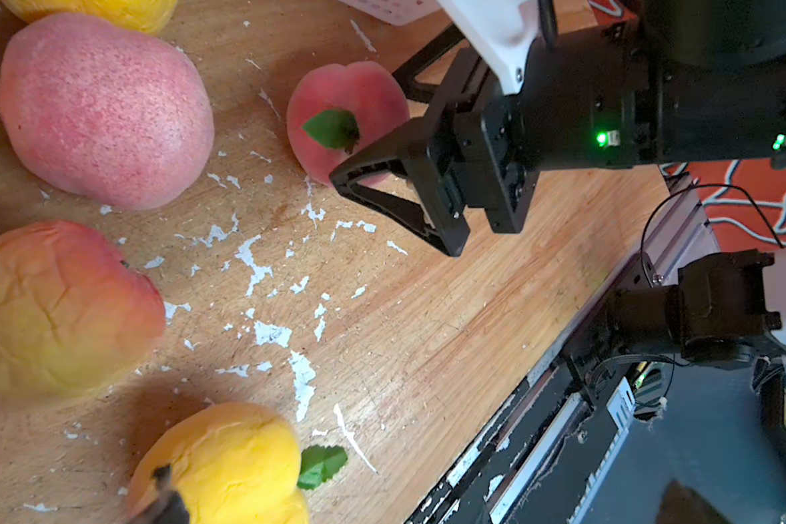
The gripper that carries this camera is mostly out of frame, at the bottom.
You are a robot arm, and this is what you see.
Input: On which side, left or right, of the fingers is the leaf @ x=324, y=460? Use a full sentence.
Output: Relative to my fingers, the leaf @ x=324, y=460 is on my left.
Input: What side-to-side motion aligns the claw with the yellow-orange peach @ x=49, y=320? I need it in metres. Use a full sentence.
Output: Measured left/right from the fingertips, the yellow-orange peach @ x=49, y=320 sits 0.127 m to the left.
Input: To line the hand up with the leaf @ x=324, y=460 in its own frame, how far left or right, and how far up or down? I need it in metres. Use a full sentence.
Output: The sideways and vertical offset from the gripper's axis to the leaf @ x=324, y=460 is 0.041 m to the left and 0.092 m down.
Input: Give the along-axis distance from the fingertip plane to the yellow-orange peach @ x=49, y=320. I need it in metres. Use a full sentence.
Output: For the fingertips to be even with the yellow-orange peach @ x=49, y=320, the arm must advance 0.069 m.
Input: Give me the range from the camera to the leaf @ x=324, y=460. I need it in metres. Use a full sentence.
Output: From where the picture was taken, the leaf @ x=324, y=460 is about 0.219 m away.
